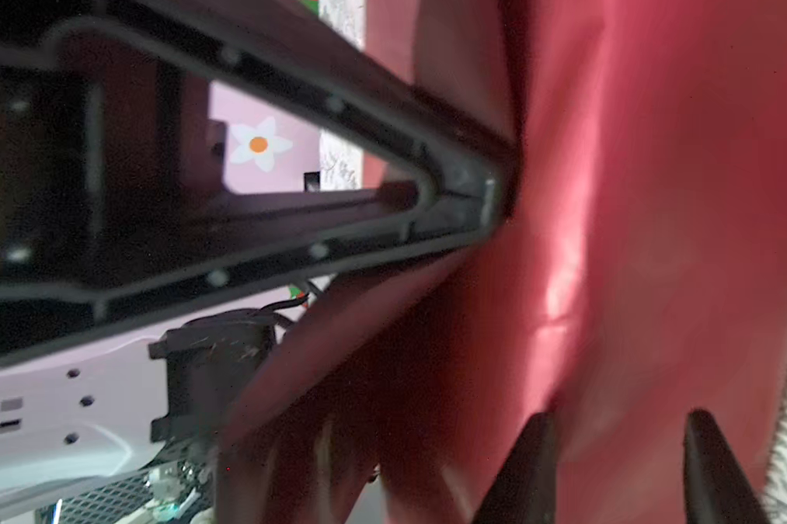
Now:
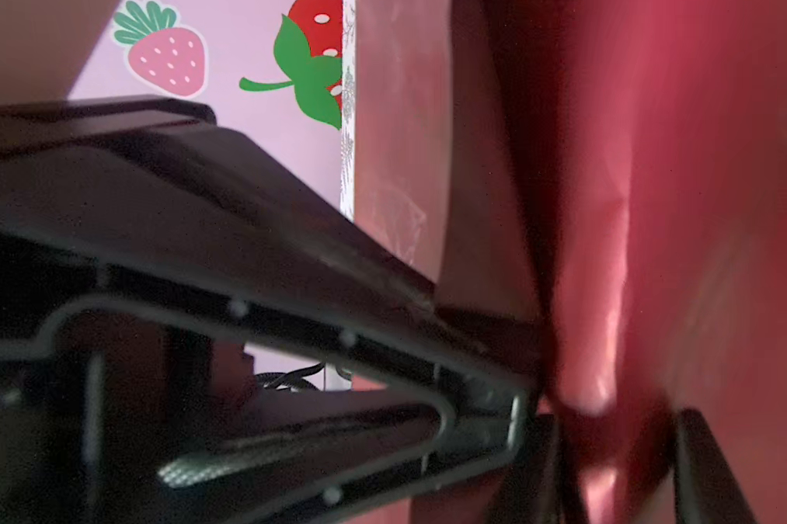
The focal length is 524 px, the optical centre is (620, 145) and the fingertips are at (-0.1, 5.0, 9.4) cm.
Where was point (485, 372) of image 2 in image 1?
[462, 154]
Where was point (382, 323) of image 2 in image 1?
[367, 95]
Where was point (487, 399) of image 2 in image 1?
[463, 181]
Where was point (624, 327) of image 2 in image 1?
[600, 133]
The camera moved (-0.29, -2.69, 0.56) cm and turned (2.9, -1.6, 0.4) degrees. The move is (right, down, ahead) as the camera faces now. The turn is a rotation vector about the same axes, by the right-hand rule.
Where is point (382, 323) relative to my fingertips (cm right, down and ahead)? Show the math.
In image 1: (367, 95)
Lens distortion: small
With the camera's turn undone = (367, 95) rotated by (-2.9, 1.6, -0.4) degrees = (385, 124)
Disparity in y = 124 - 323 = -199 px
Pixels from centre = 124 - 145 = -21 px
Depth = (focal length * move down - pixels from centre * move ahead) / disparity = (524 * (-2.69) - (-21) * 0.56) / (-199) = (-1409.56 - (-11.76)) / (-199) = -1397.8 / (-199) = 7.0 cm
Right of the camera ~ -3.2 cm
Down from the camera ~ 2.2 cm
From the fingertips = (right, down, depth) - fingertips = (-3.2, 2.2, 7.0) - (-0.1, 5.0, 9.4) = (-3.1, -2.8, -2.4) cm
Between the fingers? no
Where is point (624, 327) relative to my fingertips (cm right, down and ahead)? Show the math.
In image 1: (600, 133)
Lens distortion: small
With the camera's turn undone = (600, 133) rotated by (-2.9, 1.6, -0.4) degrees = (615, 160)
Disparity in y = 160 - 327 = -167 px
Pixels from centre = 160 - 145 = 15 px
Depth = (focal length * move down - pixels from centre * move ahead) / disparity = (524 * (-2.69) - 15 * 0.56) / (-167) = (-1409.56 - 8.4) / (-167) = -1417.96 / (-167) = 8.5 cm
Right of the camera ~ 0.1 cm
Down from the camera ~ 2.8 cm
From the fingertips = (right, down, depth) - fingertips = (0.1, 2.8, 8.5) - (-0.1, 5.0, 9.4) = (0.2, -2.2, -0.9) cm
Between the fingers? no
